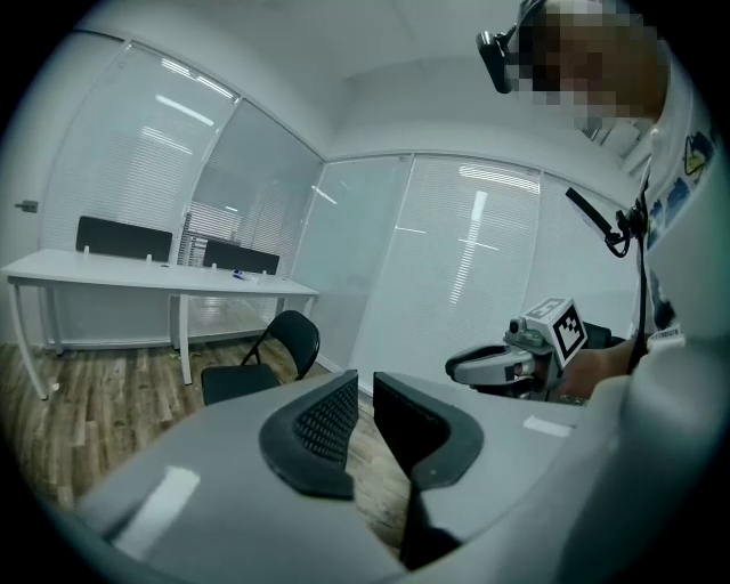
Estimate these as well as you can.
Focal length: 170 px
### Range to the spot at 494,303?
The depth of the spot at 494,303 is 109.4 centimeters.

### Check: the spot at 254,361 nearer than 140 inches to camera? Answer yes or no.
yes

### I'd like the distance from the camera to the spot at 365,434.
Measured from the camera, the spot at 365,434 is 101.8 centimeters away.

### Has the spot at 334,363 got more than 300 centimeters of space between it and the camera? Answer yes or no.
no

